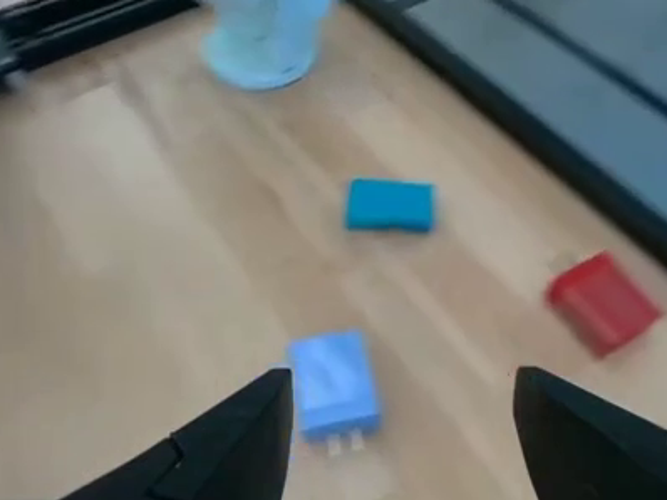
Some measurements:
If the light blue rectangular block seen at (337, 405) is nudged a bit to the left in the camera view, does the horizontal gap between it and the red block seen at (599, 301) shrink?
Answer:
No.
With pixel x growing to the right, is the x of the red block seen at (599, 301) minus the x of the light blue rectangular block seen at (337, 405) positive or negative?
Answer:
Positive.
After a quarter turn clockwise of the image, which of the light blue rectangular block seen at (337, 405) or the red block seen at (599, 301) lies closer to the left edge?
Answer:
The light blue rectangular block.
